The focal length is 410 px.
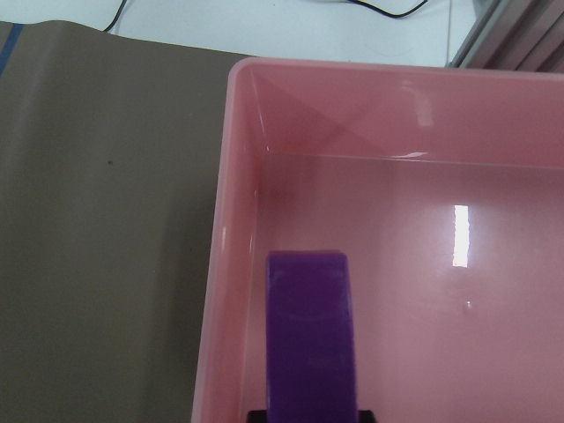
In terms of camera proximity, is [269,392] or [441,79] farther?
[441,79]

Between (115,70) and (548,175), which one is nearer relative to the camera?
(548,175)

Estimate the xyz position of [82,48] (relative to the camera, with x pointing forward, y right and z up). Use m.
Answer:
(0.349, -0.171, 0.141)

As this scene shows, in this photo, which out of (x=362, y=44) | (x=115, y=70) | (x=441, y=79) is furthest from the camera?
(x=362, y=44)

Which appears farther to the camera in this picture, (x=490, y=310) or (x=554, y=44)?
(x=490, y=310)

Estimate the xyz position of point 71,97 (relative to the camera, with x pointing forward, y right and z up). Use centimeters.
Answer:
(33.6, -17.3, 9.6)

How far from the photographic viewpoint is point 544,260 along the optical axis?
0.944 feet

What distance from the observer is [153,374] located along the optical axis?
272 mm

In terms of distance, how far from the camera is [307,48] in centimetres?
48.0

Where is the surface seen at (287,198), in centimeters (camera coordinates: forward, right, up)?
(30.5, 0.4, 1.1)

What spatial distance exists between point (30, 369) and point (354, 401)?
0.795 ft

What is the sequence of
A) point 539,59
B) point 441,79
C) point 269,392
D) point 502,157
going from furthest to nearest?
point 502,157 > point 539,59 > point 441,79 > point 269,392

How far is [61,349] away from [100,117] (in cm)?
17.7

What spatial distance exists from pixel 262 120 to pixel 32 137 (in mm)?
192

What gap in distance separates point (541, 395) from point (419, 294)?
0.097 metres

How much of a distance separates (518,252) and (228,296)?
21.0 centimetres

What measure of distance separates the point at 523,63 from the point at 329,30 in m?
0.274

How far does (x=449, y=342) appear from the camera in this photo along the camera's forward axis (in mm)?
272

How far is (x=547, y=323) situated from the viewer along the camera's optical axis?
0.275 metres

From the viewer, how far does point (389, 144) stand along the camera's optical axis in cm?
29.6

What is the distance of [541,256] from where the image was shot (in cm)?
28.9

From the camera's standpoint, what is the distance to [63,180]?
1.031 ft

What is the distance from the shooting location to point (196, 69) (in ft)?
1.121
